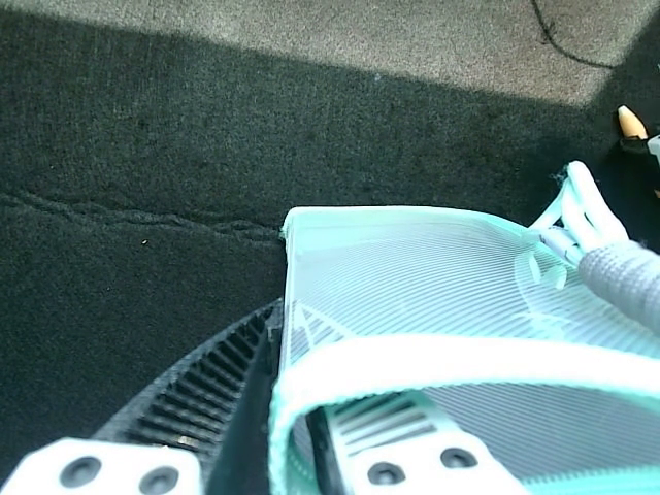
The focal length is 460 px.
[INFO] the point at (652, 241) z distance from camera: 0.27 m
[INFO] the point at (393, 138) z distance from camera: 0.27 m
[INFO] the point at (618, 56) z distance from camera: 0.27 m
[INFO] the point at (190, 235) z distance from camera: 0.27 m
[INFO] the point at (359, 155) z distance from camera: 0.27 m
